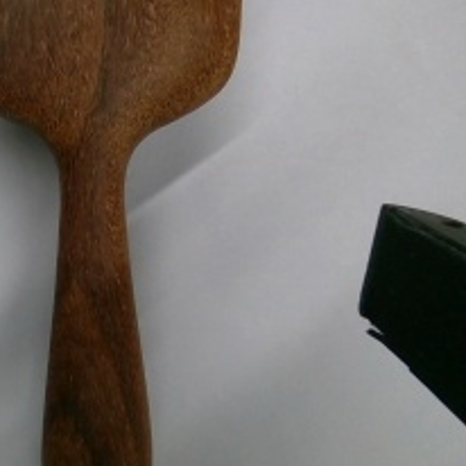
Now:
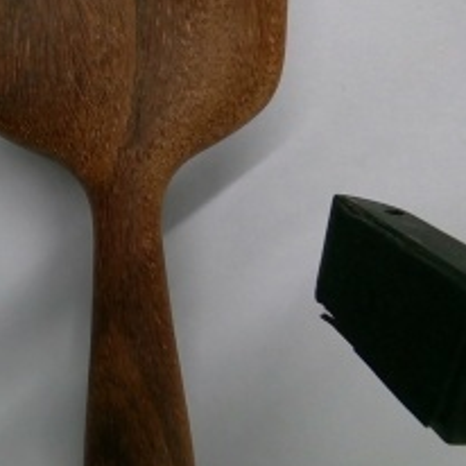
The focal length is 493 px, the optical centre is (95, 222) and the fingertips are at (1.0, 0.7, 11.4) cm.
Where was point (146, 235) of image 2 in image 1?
[109, 199]
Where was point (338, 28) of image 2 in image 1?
[291, 32]
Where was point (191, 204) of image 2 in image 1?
[153, 186]
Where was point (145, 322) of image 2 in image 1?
[106, 281]
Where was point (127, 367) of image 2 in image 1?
[87, 326]
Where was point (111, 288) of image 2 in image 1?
[75, 248]
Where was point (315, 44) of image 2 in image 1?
[270, 45]
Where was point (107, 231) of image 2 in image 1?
[73, 193]
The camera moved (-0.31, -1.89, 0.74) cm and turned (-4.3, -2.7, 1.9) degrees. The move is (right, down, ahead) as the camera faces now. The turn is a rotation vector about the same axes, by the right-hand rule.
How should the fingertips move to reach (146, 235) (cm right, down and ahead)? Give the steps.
Match in image 1: (109, 199)
Lens distortion: small
Without the rotation = (109, 199) rotated by (4.3, 2.7, -1.9) degrees = (131, 161)
Shift in y = 161 - 235 = -74 px
Pixels from centre = 161 - 222 = -61 px
Depth = (focal length * move down - pixels from centre * move ahead) / shift = (493 * (-1.89) - (-61) * 0.74) / (-74) = (-931.77 - (-45.14)) / (-74) = -886.63 / (-74) = 12.0 cm
Right of the camera = (x - centre x) * depth / focal length = (146 - 95) * 12.0 / 493 = 1.2 cm
Down from the camera = (y - centre y) * depth / focal length = (235 - 222) * 12.0 / 493 = 0.3 cm
Offset = (right, down, depth) - fingertips = (1.2, 0.3, 12.0) - (1.0, 0.7, 11.4) = (0.2, -0.4, 0.6) cm
Between the fingers? maybe
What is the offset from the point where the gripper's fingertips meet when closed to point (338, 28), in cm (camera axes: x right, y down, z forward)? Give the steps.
Match in image 1: (291, 32)
Lens distortion: small
Without the rotation = (291, 32) rotated by (4.3, 2.7, -1.9) degrees = (318, -24)
Shift in y = -24 - 28 = -52 px
Pixels from centre = -24 - 222 = -246 px
Depth = (focal length * move down - pixels from centre * move ahead) / shift = (493 * (-1.89) - (-246) * 0.74) / (-52) = (-931.77 - (-182.04)) / (-52) = -749.73 / (-52) = 14.4 cm
Right of the camera = (x - centre x) * depth / focal length = (338 - 95) * 14.4 / 493 = 7.1 cm
Down from the camera = (y - centre y) * depth / focal length = (28 - 222) * 14.4 / 493 = -5.7 cm
Offset = (right, down, depth) - fingertips = (7.1, -5.7, 14.4) - (1.0, 0.7, 11.4) = (6.1, -6.4, 3.0) cm
Between the fingers? no
